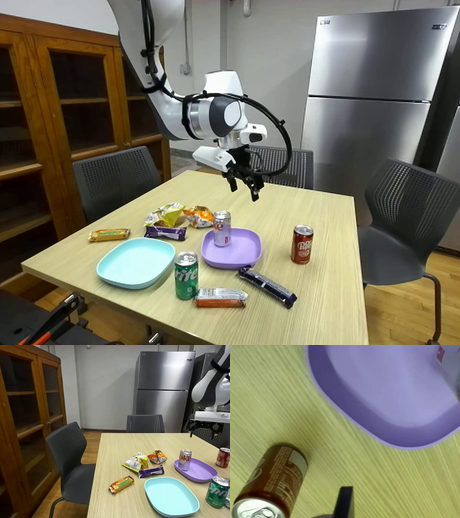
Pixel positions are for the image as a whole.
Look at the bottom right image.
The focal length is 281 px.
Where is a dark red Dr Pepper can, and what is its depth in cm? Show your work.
Location: (276, 479)
Endpoints: (250, 476), (295, 504)
Apparent span = sqrt((295 - 250)^2 + (504 - 476)^2) = 53 px
Real span ≈ 5.5 cm
Depth = focal length * real span / apparent span = 281 * 5.5 / 53 = 29.2 cm
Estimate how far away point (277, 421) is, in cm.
33.9
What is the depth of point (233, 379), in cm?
31.0
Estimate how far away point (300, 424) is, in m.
0.34
